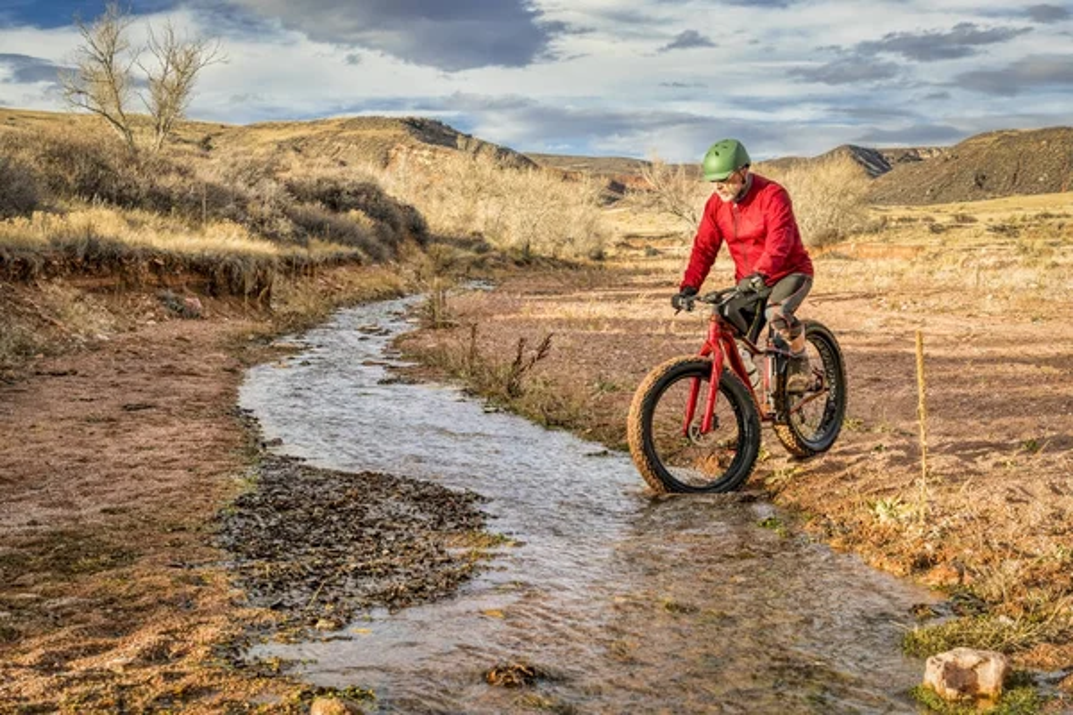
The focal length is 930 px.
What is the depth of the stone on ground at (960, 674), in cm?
373.8
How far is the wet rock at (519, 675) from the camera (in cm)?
385.5
